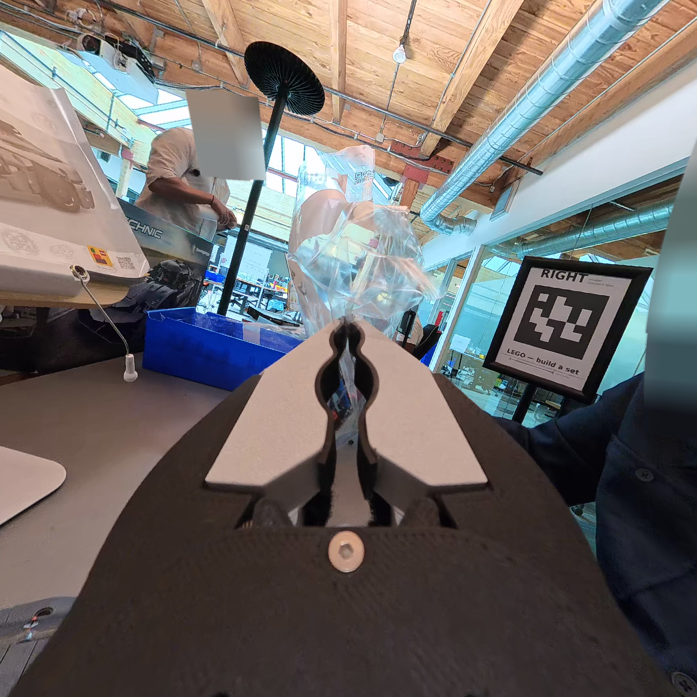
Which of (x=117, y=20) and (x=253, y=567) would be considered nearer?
(x=253, y=567)

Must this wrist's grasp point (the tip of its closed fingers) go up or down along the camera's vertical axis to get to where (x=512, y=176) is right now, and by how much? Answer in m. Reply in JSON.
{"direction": "up", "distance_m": 2.202}

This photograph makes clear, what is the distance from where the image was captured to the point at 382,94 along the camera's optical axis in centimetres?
350.0

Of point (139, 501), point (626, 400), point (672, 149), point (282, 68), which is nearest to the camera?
point (139, 501)

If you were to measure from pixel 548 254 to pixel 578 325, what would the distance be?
3940 mm

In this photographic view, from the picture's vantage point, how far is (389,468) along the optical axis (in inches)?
2.67

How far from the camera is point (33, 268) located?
0.604 ft

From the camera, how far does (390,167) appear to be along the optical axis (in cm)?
402.3

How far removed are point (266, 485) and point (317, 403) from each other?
0.03m

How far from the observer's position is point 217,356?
520mm

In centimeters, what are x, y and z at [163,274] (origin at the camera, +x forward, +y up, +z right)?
(57.6, 14.5, -36.5)

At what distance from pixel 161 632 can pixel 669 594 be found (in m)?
0.38

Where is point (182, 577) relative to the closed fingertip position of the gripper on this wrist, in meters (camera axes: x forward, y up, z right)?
(-0.105, -0.052, -0.026)

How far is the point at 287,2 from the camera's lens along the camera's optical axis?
2.77 meters

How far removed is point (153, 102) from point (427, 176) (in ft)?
12.11

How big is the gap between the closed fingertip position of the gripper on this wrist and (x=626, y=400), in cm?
42.3

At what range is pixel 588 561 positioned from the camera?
5.1 centimetres

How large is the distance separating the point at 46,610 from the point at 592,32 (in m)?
2.58

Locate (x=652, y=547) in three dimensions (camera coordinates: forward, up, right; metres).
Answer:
(0.259, -0.176, 0.269)

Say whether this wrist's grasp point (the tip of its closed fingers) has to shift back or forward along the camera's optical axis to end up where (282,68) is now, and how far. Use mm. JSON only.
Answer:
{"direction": "forward", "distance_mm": 1208}

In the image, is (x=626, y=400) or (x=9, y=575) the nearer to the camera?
(x=9, y=575)

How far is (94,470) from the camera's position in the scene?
27.1 cm

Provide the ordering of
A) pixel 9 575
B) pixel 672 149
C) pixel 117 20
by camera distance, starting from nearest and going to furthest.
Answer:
pixel 9 575
pixel 672 149
pixel 117 20

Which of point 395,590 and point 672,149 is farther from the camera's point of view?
point 672,149

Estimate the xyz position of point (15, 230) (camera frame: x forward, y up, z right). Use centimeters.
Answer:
(19.1, 7.7, -21.7)

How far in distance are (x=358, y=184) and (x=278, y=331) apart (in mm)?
593

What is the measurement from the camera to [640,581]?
0.25 m
